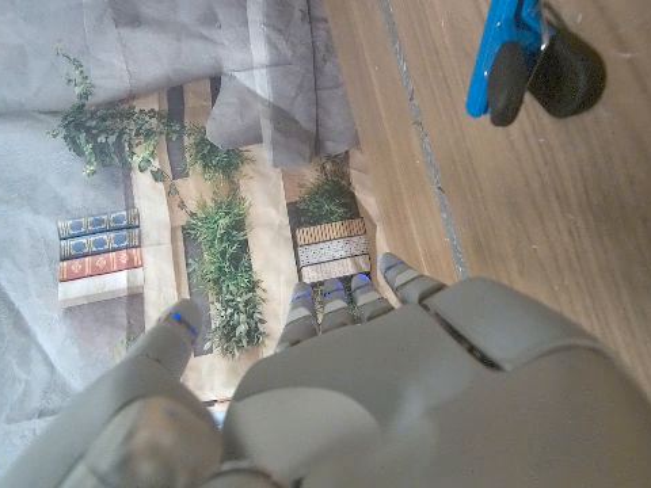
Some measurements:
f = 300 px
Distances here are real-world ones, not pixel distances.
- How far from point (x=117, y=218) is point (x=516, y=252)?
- 0.576 m.
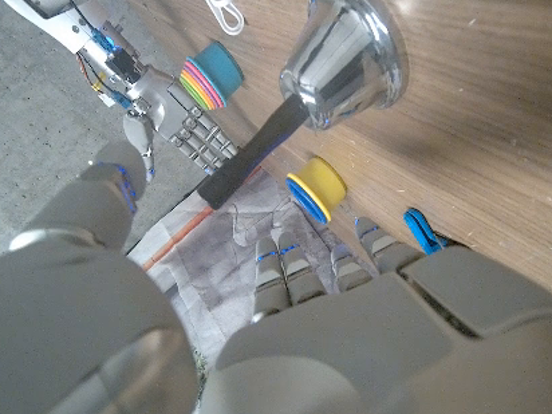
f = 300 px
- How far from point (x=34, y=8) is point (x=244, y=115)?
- 0.330 m.
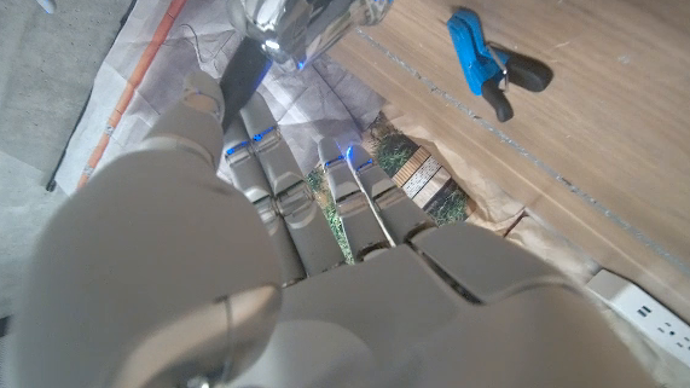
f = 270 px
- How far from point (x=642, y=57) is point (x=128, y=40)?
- 1.040 m.
